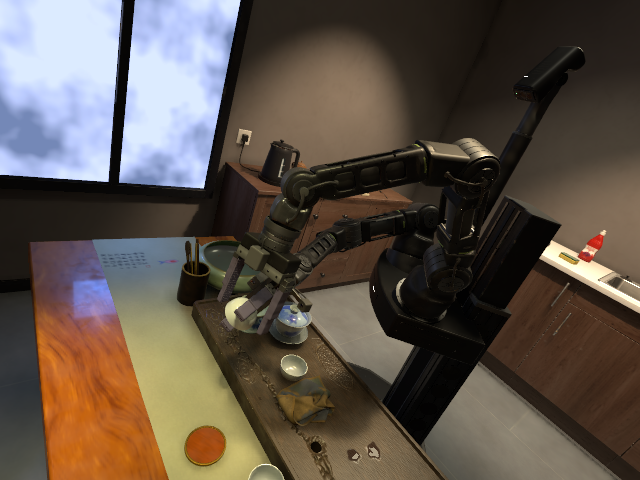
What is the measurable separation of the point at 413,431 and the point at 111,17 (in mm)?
2015

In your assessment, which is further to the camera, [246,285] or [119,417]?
[246,285]

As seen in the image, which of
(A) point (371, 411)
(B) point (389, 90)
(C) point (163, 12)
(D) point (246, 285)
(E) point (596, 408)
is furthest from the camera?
(B) point (389, 90)

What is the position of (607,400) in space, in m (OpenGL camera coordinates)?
(1.575, -0.879, -1.881)

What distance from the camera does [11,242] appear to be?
1606 mm

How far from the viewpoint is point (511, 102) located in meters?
2.721

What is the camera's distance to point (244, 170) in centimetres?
199.6

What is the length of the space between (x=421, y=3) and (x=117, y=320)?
257.7cm

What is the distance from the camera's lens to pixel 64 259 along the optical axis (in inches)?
38.43

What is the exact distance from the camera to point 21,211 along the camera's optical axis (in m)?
1.567

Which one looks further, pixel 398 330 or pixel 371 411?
pixel 398 330

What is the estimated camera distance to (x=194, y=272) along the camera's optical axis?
0.982 meters

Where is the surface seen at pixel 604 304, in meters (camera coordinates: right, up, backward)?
(1.555, -0.353, -1.876)

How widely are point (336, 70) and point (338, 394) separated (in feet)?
6.482

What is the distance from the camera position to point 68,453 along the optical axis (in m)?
0.571

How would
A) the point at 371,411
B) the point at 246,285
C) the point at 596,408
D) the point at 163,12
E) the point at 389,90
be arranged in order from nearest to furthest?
the point at 371,411, the point at 246,285, the point at 163,12, the point at 596,408, the point at 389,90

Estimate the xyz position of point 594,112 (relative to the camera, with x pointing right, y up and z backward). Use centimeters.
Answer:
(186.9, 86.8, -233.7)

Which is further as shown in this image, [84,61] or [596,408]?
[596,408]

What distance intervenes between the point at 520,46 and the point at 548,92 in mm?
2358

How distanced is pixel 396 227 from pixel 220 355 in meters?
0.704

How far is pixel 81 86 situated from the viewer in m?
1.461

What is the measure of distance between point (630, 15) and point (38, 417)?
3.774 metres

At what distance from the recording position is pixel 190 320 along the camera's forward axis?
92.4 cm
